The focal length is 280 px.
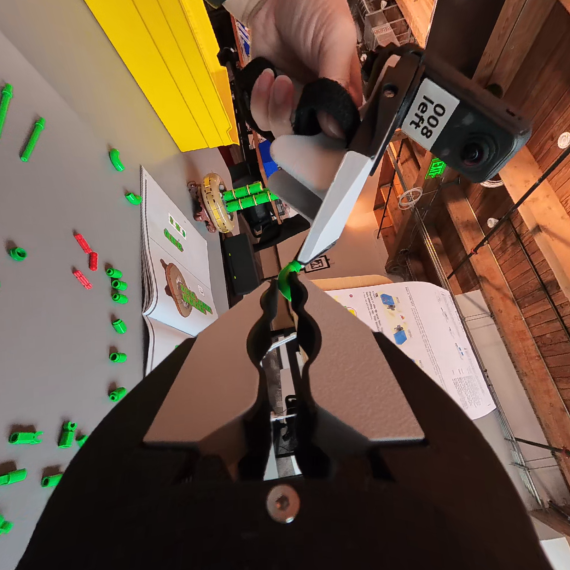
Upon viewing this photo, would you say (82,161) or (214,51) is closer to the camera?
(82,161)

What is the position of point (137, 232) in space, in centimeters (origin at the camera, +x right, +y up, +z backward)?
(-15.8, 5.4, -31.3)

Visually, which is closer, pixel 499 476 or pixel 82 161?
pixel 499 476

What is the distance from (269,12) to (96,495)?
0.889 ft

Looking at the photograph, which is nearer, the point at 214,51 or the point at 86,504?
the point at 86,504

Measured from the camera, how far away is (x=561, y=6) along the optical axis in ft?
8.49

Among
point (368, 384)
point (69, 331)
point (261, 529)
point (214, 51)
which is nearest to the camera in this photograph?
point (261, 529)

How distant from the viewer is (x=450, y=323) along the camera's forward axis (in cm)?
61.7

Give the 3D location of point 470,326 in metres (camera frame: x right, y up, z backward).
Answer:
(2.908, -0.683, -4.369)

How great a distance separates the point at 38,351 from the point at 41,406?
0.03m

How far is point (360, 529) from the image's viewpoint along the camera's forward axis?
0.144 ft

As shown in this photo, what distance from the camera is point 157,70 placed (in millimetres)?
400

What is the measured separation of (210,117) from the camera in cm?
46.1

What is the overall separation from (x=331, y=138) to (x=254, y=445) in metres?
0.17

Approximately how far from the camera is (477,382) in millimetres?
571

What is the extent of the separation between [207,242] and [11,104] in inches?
12.98

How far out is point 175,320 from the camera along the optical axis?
0.33 metres

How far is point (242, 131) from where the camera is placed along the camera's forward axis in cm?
260.7

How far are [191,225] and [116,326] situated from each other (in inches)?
10.61

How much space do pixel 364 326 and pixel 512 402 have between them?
5.16 metres

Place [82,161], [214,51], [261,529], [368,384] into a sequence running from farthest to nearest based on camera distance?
1. [214,51]
2. [82,161]
3. [368,384]
4. [261,529]

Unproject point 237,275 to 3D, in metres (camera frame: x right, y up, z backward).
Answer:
(-0.100, 0.016, -0.616)

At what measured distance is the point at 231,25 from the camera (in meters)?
3.05
